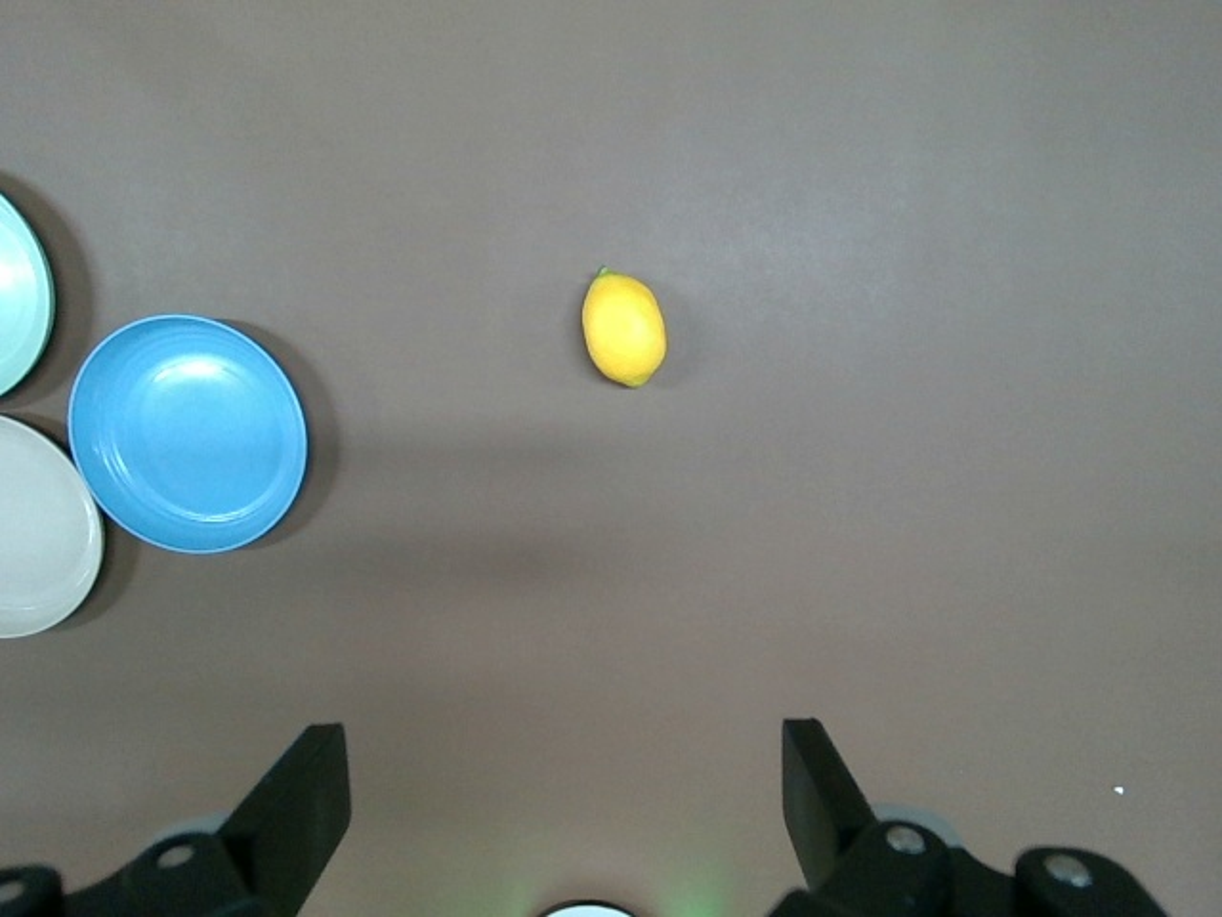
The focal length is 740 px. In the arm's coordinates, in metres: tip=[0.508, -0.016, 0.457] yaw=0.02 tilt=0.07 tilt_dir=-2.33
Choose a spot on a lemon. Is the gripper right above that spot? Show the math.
Lemon: at (621, 316)
Where the gripper would land: (624, 442)
Error right in the picture ≈ 0.000 m
Error up in the picture ≈ 0.102 m
Picture right, in the arm's axes = (cos(yaw), sin(yaw)) = (cos(0.02), sin(0.02)) = (1.000, 0.020)
Picture up, in the arm's axes = (-sin(yaw), cos(yaw)) = (-0.020, 1.000)
Move = error right * picture right + error up * picture up = 0.000 * (1.000, 0.020) + 0.102 * (-0.020, 1.000) = (-0.002, 0.102) m
Goal = tip + move = (0.508, -0.016) + (-0.002, 0.102) = (0.506, 0.086) m
Distance to move = sqrt((-0.002)^2 + 0.102^2) = 0.102 m
Lined up (within 0.02 m)? 0.102 >= 0.02, so no
